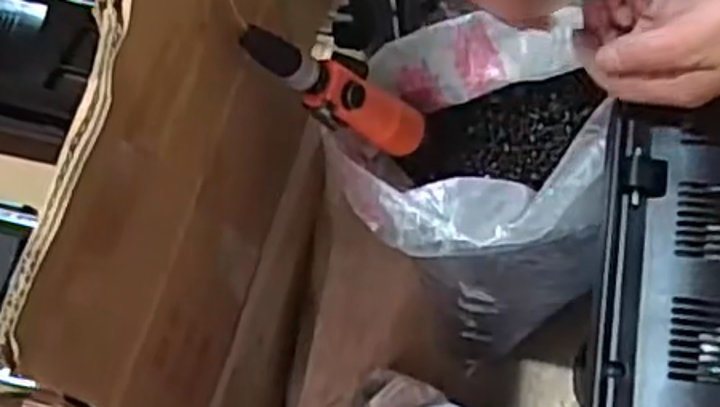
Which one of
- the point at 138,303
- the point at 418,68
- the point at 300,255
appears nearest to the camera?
the point at 138,303

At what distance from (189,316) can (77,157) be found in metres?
0.26

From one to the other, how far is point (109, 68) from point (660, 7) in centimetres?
32.6

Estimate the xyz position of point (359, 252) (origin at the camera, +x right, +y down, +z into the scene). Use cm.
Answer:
(-0.1, 4.9, 90.2)

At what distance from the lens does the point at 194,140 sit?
1.890ft

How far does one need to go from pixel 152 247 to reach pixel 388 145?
0.735ft

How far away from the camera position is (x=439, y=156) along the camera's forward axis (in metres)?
0.78

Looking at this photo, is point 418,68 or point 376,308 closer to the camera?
point 418,68

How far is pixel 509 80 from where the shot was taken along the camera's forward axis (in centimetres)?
73.5

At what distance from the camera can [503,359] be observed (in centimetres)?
86.6

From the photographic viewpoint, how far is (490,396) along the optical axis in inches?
33.26

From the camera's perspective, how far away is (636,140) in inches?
21.58

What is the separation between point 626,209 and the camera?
53.6 cm

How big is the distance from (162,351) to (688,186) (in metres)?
0.35

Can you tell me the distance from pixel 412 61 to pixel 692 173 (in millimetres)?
263

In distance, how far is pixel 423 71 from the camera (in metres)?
0.73

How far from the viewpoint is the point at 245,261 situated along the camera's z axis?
80.4cm

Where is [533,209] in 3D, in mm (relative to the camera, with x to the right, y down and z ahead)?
(119, 4, 619)

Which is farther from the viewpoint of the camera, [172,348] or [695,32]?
[172,348]

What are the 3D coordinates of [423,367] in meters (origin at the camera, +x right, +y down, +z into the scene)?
(0.061, 0.158, 0.874)

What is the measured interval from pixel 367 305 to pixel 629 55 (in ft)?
1.46

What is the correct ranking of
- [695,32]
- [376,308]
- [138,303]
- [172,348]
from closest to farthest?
[695,32] < [138,303] < [172,348] < [376,308]
